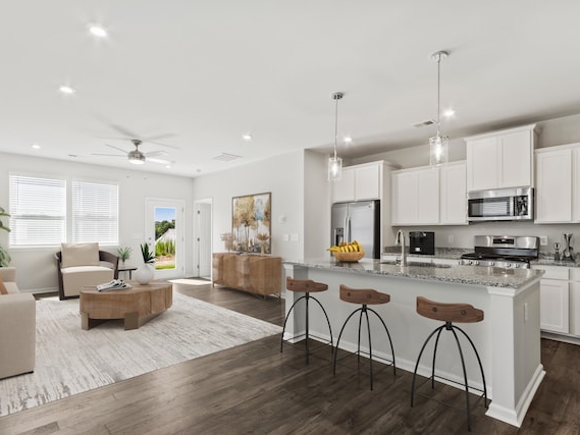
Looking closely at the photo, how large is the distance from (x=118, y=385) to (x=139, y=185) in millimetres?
5943

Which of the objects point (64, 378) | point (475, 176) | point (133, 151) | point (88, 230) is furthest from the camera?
point (88, 230)

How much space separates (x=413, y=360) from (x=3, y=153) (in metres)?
7.67

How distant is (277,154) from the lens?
243 inches

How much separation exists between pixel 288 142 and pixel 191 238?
15.1 feet

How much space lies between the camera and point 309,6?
6.81ft

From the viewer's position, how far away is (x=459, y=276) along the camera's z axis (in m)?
2.42

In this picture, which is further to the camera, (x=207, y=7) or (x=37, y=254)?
(x=37, y=254)

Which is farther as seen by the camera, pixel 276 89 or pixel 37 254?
pixel 37 254

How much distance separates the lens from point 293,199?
5946 millimetres

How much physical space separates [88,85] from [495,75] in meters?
3.92

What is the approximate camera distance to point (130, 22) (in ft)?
7.37

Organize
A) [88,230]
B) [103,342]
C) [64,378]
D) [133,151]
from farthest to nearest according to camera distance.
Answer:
[88,230], [133,151], [103,342], [64,378]

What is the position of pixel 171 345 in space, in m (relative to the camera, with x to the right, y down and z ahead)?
(-1.31, 1.42, 3.55)

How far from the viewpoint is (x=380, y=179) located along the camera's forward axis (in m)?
5.39

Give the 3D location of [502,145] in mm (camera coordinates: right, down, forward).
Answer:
(2763, -943, 4213)

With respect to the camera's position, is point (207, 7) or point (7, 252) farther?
point (7, 252)

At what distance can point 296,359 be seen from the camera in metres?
3.20

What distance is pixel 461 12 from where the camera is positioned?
83.5 inches

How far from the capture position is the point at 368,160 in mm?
6297

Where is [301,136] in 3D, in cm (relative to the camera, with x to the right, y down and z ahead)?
(17, -125, 496)

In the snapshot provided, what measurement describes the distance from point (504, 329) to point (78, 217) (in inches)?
301

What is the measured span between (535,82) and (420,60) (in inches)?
51.9
